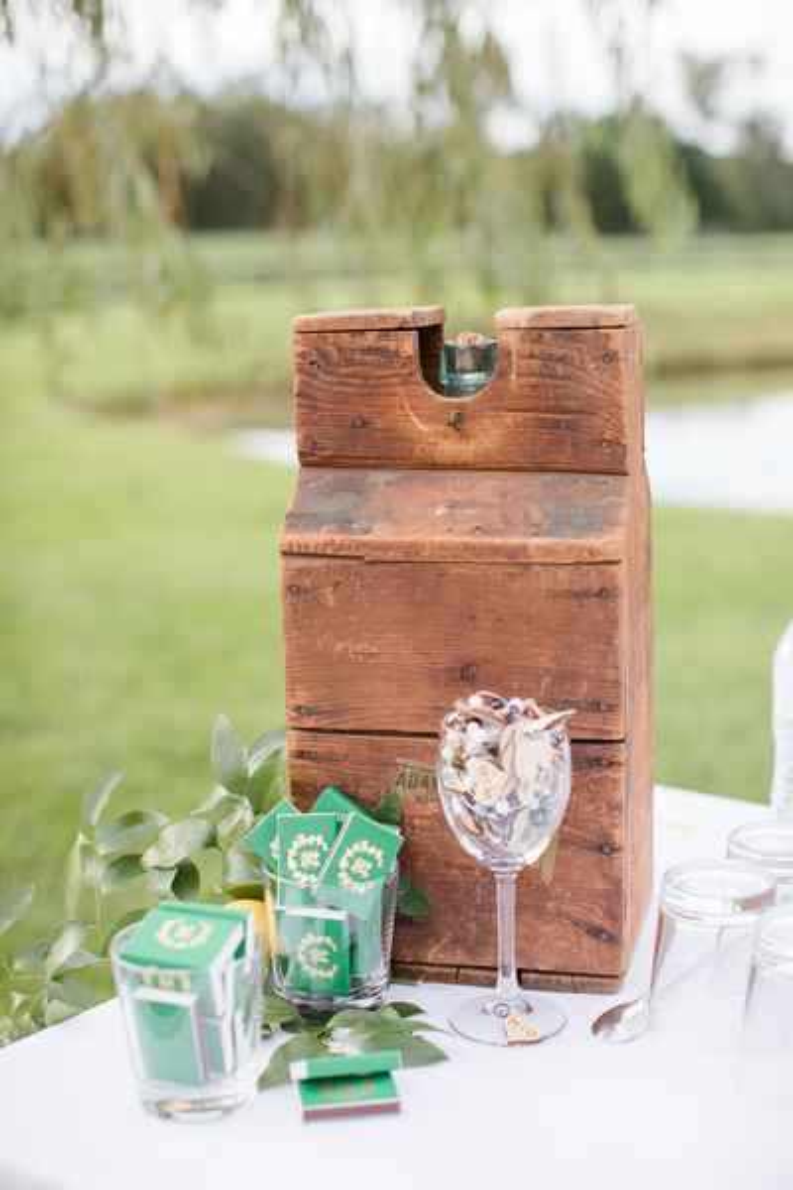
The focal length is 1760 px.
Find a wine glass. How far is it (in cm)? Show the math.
Pixel: (502, 830)
Endpoints: (502, 699), (506, 1044)
Span in pixels = √((506 − 502)² + (1044 − 699)²) = 345 px
Actual span ≈ 18.8 cm
Depth = focal length × actual span ÷ span in pixels = 1760 × 18.8 ÷ 345 = 95.9 cm
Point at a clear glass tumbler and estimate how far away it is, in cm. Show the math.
Pixel: (193, 1034)
Endpoints: (135, 925), (219, 1117)
Span in pixels = √((219 − 135)² + (1117 − 925)²) = 210 px
Actual span ≈ 10.8 cm
Depth = focal length × actual span ÷ span in pixels = 1760 × 10.8 ÷ 210 = 90.5 cm
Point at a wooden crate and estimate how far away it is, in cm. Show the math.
Pixel: (476, 609)
Endpoints: (441, 312), (530, 984)
Span in pixels = √((530 − 441)² + (984 − 312)²) = 678 px
Actual span ≈ 41.0 cm
Depth = focal length × actual span ÷ span in pixels = 1760 × 41.0 ÷ 678 = 106.4 cm
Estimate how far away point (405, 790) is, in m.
1.071
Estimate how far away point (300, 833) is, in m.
1.017
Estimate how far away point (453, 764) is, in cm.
96.0
